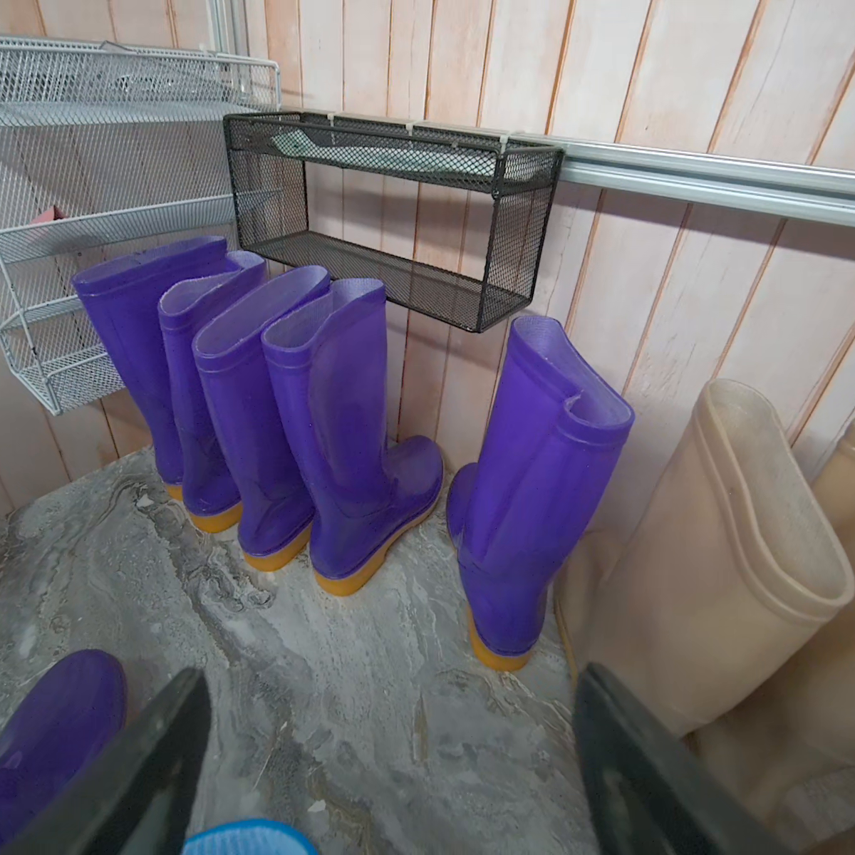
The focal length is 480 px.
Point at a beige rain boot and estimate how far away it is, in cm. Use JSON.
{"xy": [729, 580], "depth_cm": 23.9}
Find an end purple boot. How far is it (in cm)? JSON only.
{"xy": [524, 496], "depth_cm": 33.3}
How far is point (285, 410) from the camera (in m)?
0.368
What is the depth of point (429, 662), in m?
0.448
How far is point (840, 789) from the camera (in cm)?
37.7
